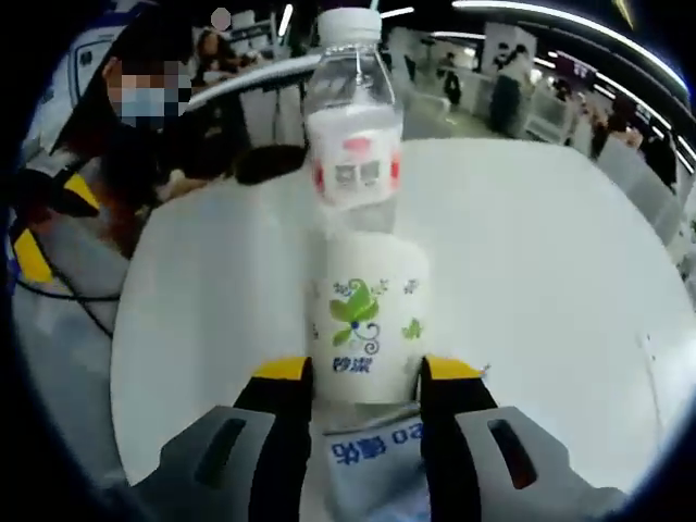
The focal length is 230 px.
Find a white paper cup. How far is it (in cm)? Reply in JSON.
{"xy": [368, 307], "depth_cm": 9.2}
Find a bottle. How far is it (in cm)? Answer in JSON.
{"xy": [353, 116], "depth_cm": 9.7}
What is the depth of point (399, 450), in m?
0.088
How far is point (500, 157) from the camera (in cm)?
33.1
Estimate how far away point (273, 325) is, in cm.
15.3
